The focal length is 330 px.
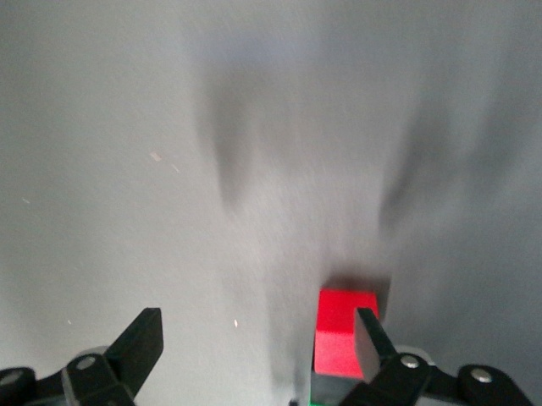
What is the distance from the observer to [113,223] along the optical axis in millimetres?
207

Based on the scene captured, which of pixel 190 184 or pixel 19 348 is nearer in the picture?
pixel 190 184

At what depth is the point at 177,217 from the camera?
0.197 meters

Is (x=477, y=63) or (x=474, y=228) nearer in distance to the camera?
(x=477, y=63)

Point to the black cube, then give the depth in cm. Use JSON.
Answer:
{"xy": [332, 386], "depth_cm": 23.0}

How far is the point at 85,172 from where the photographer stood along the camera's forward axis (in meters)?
0.193

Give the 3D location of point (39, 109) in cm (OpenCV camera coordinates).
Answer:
(-13.0, -5.3, 18.0)

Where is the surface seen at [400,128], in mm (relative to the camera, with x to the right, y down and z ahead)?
(59, -35, 152)

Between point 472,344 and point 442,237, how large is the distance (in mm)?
82

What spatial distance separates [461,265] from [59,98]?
9.28 inches

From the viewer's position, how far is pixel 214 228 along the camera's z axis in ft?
0.641

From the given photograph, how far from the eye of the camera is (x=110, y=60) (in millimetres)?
161

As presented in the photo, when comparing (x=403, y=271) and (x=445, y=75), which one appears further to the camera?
(x=403, y=271)

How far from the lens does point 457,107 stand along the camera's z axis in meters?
0.143

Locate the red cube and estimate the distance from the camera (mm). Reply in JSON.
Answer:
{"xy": [346, 331], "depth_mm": 174}

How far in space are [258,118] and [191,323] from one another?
0.157 m

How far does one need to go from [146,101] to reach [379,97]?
0.115m

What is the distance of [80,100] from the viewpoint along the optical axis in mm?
173

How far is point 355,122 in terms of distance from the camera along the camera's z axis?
15.4cm
